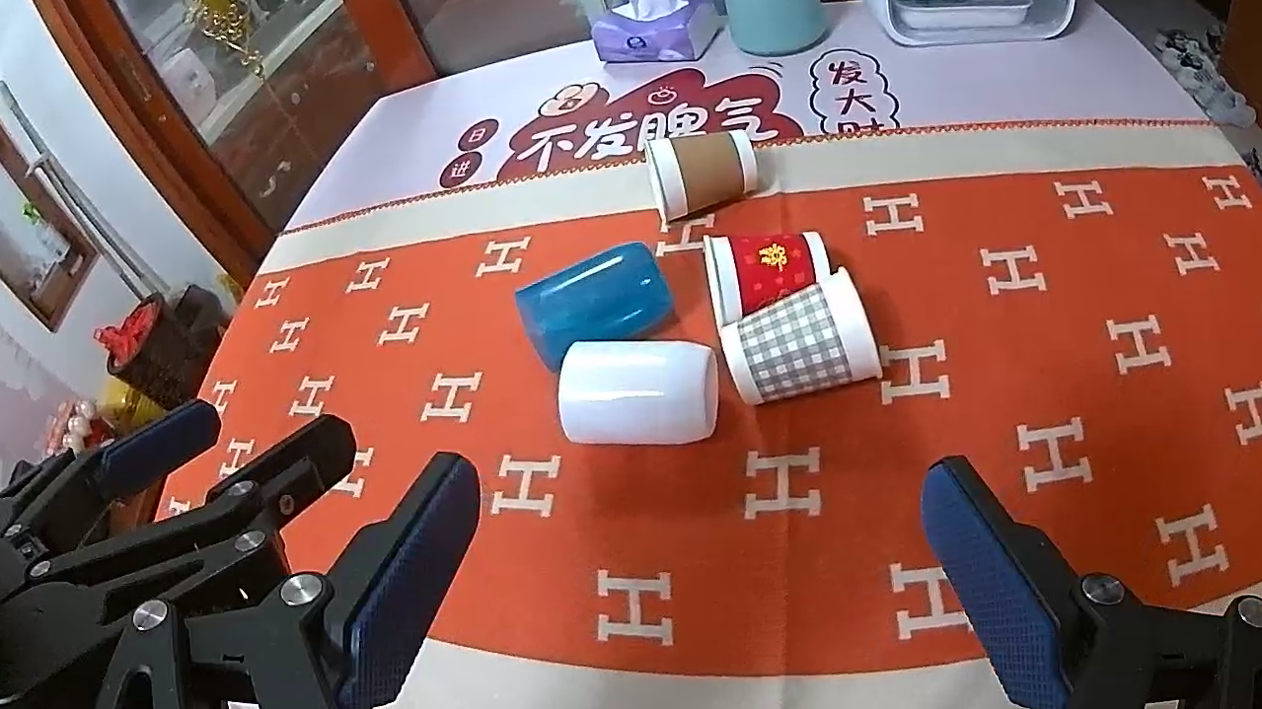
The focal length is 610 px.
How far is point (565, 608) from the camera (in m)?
0.340
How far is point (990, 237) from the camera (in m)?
0.448
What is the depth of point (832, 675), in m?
0.285
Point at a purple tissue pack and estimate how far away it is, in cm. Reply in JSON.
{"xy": [676, 35], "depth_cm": 69.0}
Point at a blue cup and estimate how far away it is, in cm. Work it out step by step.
Position in the image: (616, 292)
Edge pixels: (527, 336), (662, 274)
Span in pixels = sqrt((662 - 527)**2 + (336 - 274)**2) = 149 px
Actual span ~ 10.7 cm
Distance = focal length * actual span / span in pixels = 610 * 10.7 / 149 = 43.8 cm
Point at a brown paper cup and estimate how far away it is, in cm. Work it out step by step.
Position in the image: (699, 172)
Edge pixels: (652, 183), (756, 164)
Span in pixels = sqrt((756 - 652)**2 + (183 - 164)**2) = 106 px
Actual span ~ 8.9 cm
Distance = focal length * actual span / span in pixels = 610 * 8.9 / 106 = 51.2 cm
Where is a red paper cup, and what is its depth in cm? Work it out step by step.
Position in the image: (753, 274)
Edge pixels: (709, 283), (827, 259)
Span in pixels = sqrt((827 - 709)**2 + (283 - 259)**2) = 120 px
Actual span ~ 8.2 cm
Distance = focal length * actual span / span in pixels = 610 * 8.2 / 120 = 41.7 cm
